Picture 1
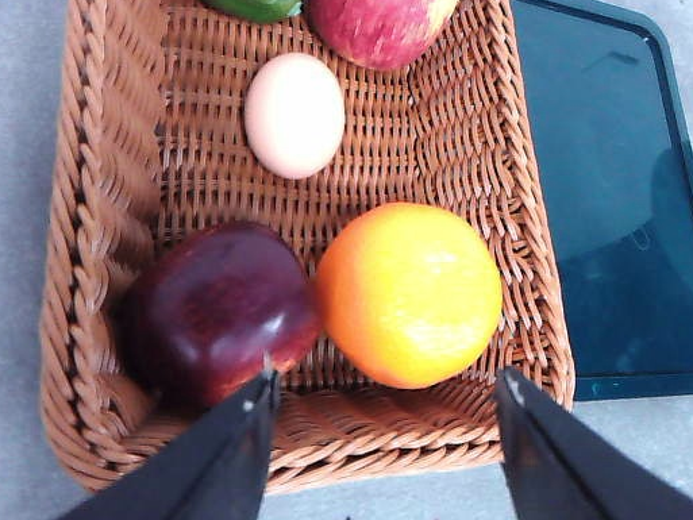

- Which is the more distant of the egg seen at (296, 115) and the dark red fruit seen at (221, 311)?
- The egg.
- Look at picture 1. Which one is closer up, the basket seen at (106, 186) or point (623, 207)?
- The basket seen at (106, 186).
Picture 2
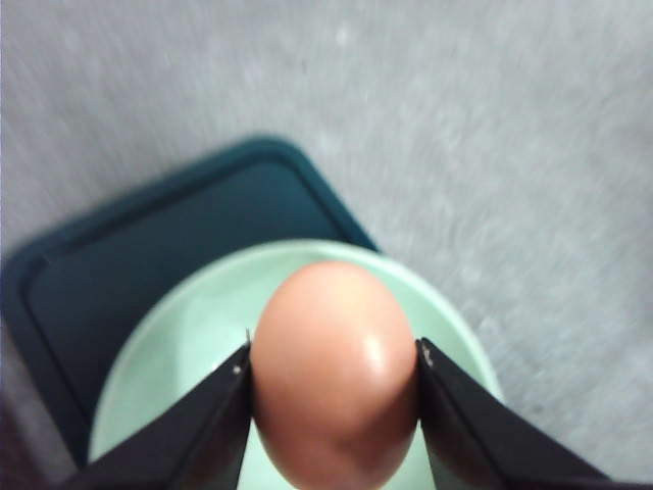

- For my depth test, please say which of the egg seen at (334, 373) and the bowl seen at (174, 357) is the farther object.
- The bowl.
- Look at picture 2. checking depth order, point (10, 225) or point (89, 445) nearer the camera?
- Point (89, 445).
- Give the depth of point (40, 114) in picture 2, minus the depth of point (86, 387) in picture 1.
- 6.7 cm.
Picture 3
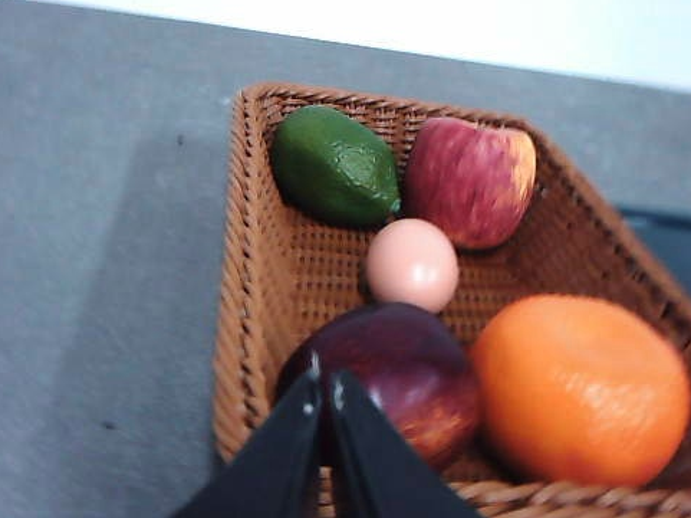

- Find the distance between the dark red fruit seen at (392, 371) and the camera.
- 20.5 cm.
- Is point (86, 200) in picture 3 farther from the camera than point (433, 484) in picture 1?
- Yes.
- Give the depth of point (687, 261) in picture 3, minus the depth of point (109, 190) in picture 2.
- 19.7 cm.
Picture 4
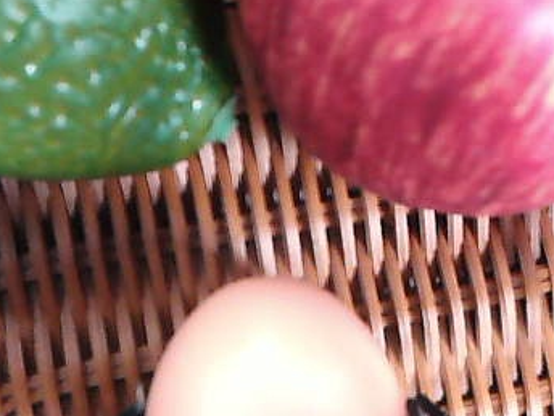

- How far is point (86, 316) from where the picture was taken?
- 14.0 cm.
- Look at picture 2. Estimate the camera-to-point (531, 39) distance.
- 34.2 cm.
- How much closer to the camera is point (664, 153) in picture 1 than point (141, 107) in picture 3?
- 7.2 cm.
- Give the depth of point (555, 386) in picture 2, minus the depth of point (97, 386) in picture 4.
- 10.3 cm.
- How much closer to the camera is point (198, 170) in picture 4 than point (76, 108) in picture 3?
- 32.2 cm.
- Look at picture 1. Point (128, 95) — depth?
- 24.6 cm.
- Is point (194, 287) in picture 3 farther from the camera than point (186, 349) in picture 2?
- Yes.
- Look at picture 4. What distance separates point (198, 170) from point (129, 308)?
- 2.9 cm.
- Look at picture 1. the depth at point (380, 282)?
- 23.2 cm.
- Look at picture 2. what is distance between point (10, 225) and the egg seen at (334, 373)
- 21.2 cm.
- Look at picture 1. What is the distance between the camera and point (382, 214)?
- 24.8 cm.
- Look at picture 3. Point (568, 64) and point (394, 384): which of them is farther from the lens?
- Point (568, 64).
